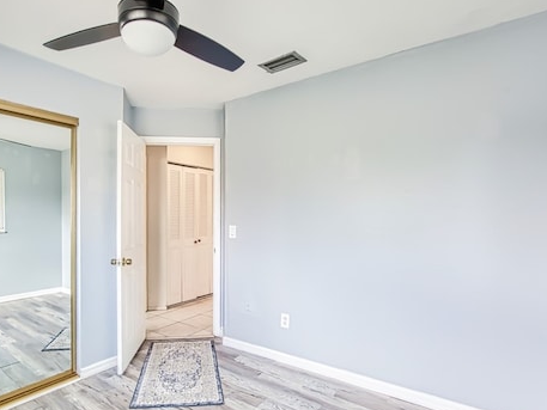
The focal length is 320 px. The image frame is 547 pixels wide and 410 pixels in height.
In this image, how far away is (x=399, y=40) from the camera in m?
2.27

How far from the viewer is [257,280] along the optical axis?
303 cm

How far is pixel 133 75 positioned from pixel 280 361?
2.77m

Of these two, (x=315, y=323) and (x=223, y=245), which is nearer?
(x=315, y=323)

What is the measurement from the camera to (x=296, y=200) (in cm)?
285

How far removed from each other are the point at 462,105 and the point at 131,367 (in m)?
3.17

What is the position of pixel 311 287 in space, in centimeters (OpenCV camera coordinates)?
(30, 71, 275)

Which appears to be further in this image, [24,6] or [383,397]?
[383,397]

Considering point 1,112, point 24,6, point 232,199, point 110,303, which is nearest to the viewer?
point 24,6

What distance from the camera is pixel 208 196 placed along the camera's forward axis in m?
5.06

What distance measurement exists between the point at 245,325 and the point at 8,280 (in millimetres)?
2034

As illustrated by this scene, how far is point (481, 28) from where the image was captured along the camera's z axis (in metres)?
2.19

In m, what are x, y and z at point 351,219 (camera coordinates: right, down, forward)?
(0.58, 0.12, 2.60)

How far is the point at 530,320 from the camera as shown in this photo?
204cm

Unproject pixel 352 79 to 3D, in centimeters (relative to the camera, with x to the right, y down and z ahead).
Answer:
(58, -96, 263)

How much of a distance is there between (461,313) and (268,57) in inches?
85.6

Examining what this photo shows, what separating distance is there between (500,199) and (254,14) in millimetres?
1829

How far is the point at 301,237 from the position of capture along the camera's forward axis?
2816 millimetres

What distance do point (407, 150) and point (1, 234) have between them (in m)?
2.97

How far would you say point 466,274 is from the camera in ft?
7.24

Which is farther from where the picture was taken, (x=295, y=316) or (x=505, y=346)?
(x=295, y=316)

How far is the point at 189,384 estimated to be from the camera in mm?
2365

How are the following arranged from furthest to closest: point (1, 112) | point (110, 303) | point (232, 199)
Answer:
1. point (232, 199)
2. point (110, 303)
3. point (1, 112)
